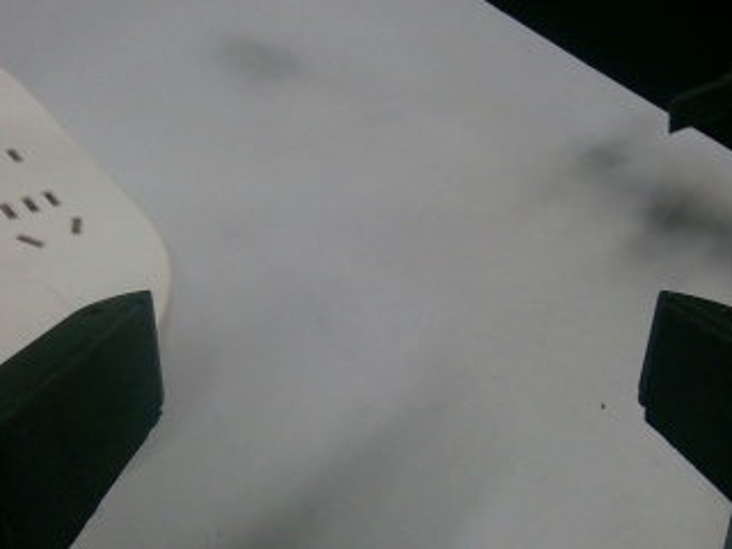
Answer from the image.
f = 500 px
Seen from the camera, of point <26, 259> and point <234, 417> the further one is point <234, 417>.
The range from the camera to point <204, 284> is 19cm.
The estimated depth of point <664, 513> from the camera is 19cm.
The range from the camera to point <53, 28> is 27cm.
Point <284, 474> lies at roughly 15cm from the camera.
In this image, the depth of point <396, 422> is roughly 18cm.
The estimated distance from point <26, 259> to point <396, 422> is 13cm.
